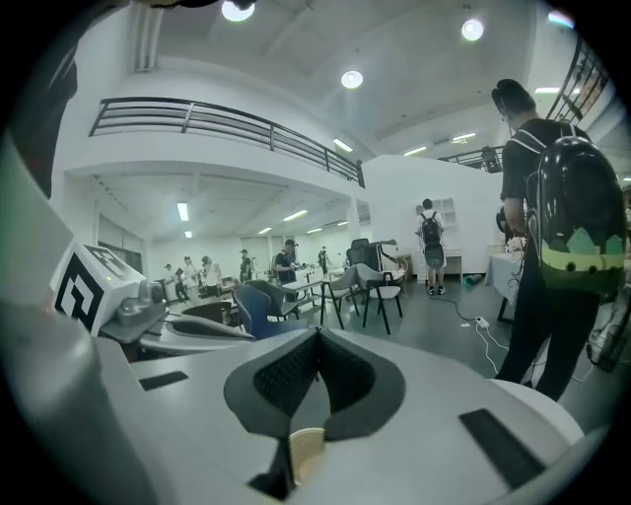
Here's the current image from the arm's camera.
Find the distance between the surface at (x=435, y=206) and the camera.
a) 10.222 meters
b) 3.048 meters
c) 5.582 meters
b) 3.048 meters
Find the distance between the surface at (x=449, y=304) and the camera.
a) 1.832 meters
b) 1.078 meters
a) 1.832 meters
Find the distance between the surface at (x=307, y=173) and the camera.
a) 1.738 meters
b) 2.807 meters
b) 2.807 meters
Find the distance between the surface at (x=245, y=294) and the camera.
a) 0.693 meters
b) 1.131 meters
b) 1.131 meters
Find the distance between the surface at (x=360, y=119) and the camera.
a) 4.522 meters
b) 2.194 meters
a) 4.522 meters
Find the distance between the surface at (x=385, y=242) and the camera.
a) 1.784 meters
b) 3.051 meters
b) 3.051 meters
